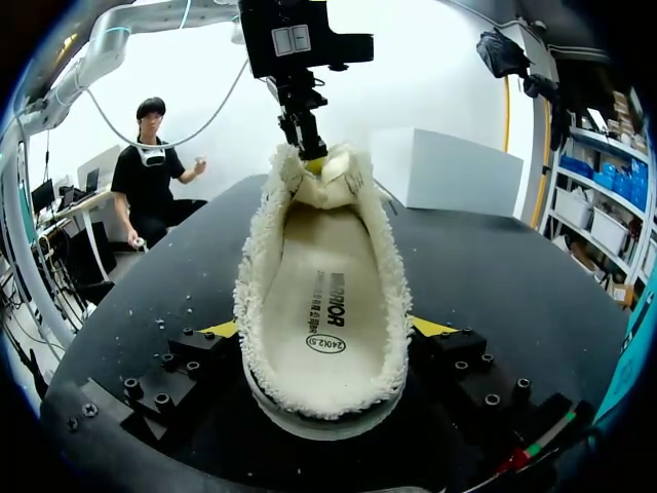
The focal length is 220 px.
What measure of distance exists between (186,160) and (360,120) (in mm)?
1295

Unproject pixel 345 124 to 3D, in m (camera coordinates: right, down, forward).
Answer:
(0.098, -0.785, 1.276)

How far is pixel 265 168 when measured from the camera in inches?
53.58

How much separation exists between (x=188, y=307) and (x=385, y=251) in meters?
0.14

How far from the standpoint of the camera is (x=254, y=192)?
1.453 feet

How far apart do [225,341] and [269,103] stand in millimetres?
1471

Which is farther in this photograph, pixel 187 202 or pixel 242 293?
pixel 187 202

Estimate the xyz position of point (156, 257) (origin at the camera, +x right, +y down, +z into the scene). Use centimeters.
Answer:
(-20.3, 1.5, 19.3)

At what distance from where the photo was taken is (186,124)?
1.14 metres

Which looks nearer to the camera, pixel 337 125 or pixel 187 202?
pixel 187 202

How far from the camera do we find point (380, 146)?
51.3cm

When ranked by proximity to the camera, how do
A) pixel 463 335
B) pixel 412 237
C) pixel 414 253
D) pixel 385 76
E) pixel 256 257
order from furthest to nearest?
pixel 385 76, pixel 412 237, pixel 414 253, pixel 256 257, pixel 463 335

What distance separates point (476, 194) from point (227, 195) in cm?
51.8

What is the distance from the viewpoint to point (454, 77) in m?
1.04

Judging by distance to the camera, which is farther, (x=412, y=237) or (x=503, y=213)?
(x=503, y=213)

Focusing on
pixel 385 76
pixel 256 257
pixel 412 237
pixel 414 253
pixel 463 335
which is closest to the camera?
pixel 463 335

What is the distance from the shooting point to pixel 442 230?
0.28m

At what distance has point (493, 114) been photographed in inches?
44.86

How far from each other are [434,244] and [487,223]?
184 mm

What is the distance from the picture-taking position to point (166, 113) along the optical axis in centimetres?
106.0

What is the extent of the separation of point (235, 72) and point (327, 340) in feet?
5.28

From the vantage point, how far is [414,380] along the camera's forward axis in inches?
3.69

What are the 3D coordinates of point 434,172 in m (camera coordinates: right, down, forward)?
(0.183, -0.127, 0.336)
